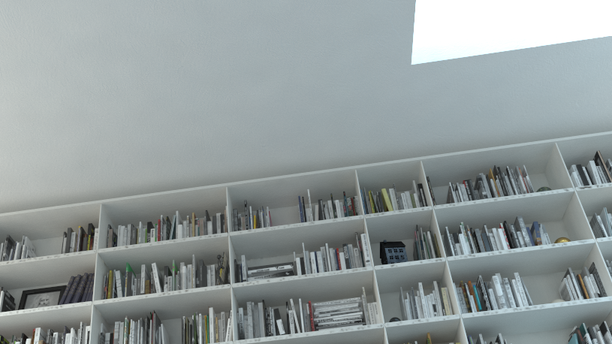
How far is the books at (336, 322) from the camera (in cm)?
393.0
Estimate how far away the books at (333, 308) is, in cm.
398.2
